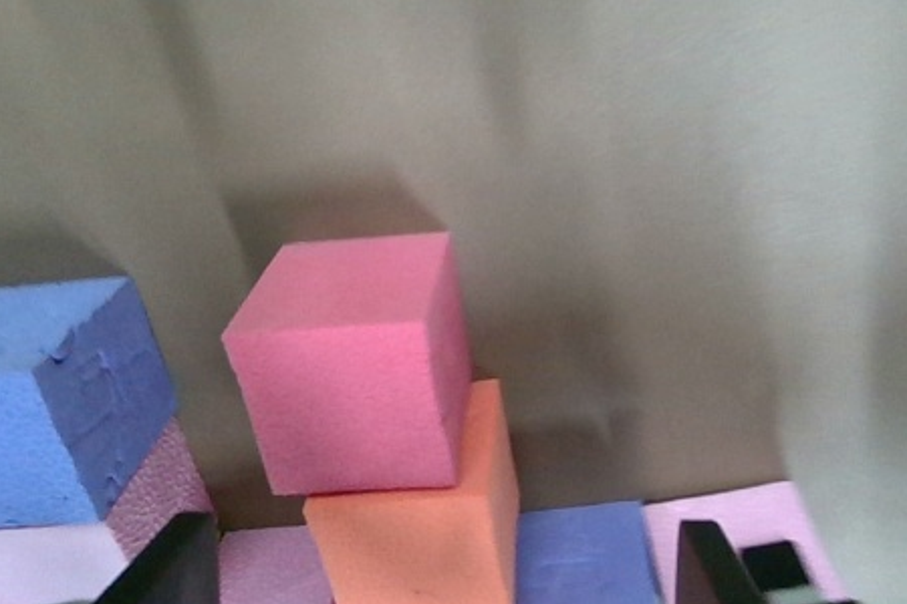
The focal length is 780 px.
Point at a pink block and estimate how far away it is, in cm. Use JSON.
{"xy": [345, 341], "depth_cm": 22.0}
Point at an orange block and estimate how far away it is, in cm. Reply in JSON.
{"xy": [418, 558], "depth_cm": 25.4}
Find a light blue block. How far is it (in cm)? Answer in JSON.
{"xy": [19, 415], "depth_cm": 23.4}
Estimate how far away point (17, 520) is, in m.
0.255
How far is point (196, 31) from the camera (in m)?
0.240
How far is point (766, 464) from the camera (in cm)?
30.7
